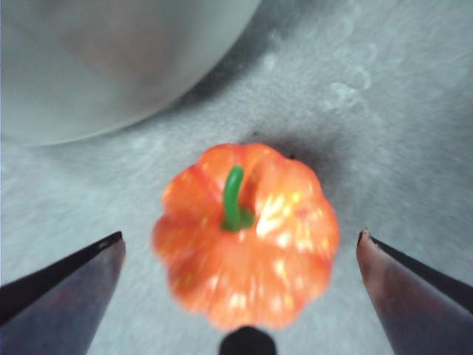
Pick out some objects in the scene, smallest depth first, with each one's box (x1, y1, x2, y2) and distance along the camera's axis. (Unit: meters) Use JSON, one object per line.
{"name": "silver metal bowl", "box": [1, 0, 259, 144], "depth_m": 0.111}
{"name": "orange toy pumpkin", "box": [153, 143, 339, 330], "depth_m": 0.134}

